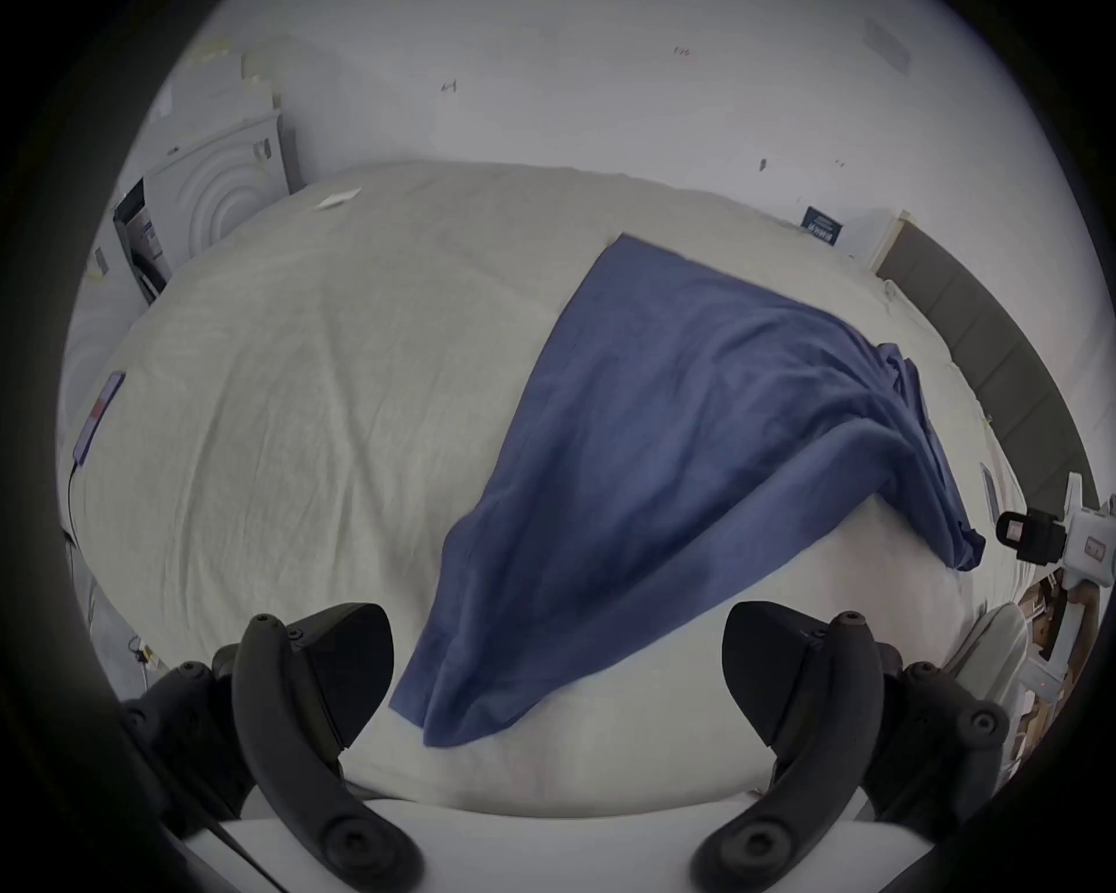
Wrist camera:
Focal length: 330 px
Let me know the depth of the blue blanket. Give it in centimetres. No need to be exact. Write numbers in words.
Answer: twenty-one centimetres
